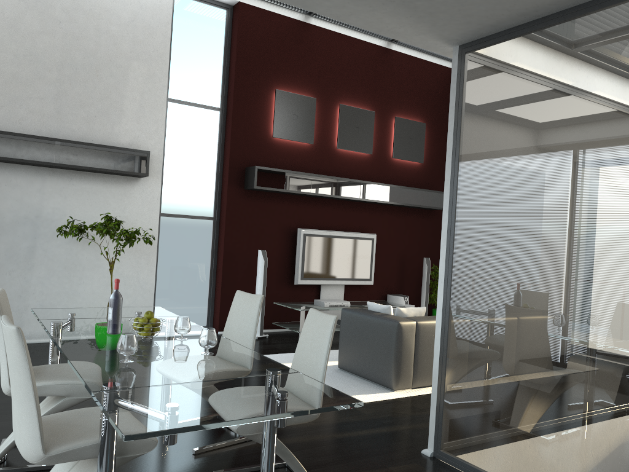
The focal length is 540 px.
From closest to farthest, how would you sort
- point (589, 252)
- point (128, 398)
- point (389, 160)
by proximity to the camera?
point (128, 398) → point (589, 252) → point (389, 160)

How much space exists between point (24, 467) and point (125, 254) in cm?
388

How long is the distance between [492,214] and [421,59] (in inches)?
260

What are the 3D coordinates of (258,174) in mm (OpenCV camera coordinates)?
(-776, -861, 7600)

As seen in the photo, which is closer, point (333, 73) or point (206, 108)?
point (206, 108)

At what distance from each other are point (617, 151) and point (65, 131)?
5.68 metres

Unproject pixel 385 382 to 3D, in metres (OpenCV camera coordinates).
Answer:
(0.66, 1.37, 5.09)

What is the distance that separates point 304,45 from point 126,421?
7.02 meters

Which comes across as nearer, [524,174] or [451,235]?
[524,174]

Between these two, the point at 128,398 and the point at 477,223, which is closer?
the point at 128,398

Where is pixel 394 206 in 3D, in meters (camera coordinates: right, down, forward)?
(1.31, -0.49, 8.96)

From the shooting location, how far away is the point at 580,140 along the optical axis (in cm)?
284

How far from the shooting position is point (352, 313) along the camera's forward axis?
5.58m

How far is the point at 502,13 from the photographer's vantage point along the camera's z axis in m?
3.05

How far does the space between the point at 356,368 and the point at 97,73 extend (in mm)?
4499

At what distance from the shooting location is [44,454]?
2148 mm

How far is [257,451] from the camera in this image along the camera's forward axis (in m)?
3.47

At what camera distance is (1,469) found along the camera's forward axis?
2.94 meters

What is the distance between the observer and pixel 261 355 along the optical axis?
291 centimetres

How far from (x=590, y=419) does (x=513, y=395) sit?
45cm

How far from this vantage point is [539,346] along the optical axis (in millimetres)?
2970

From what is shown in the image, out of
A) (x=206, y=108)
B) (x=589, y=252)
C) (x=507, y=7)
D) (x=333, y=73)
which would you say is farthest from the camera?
(x=333, y=73)

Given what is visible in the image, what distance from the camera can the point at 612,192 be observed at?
2.68m
